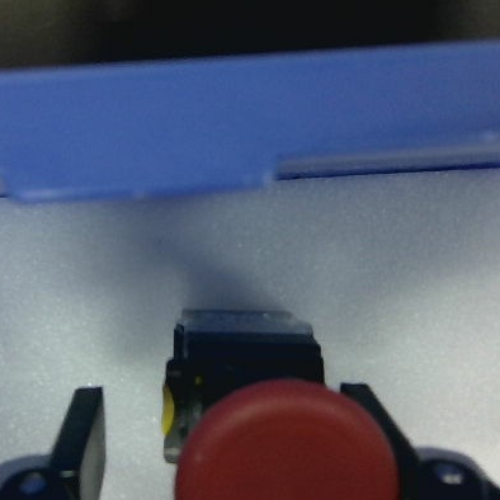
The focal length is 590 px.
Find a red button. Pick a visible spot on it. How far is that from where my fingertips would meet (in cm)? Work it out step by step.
Where the fingertips would meet: pixel (219, 414), depth: about 16.0 cm
Red button: pixel (282, 442), depth: about 12.2 cm
Forward = object depth - fingertip depth = 12.2 - 16.0 = -3.8 cm
Right of the fingertips: about 1.0 cm
Down from the fingertips: about -0.8 cm
Total distance = sqrt(forward^2 + right^2 + down^2) = sqrt((-3.8)^2 + 1.0^2 + (-0.8)^2) = 4.0 cm
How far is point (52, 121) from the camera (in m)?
0.106
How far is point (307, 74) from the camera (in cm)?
10.5
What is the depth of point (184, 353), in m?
0.182
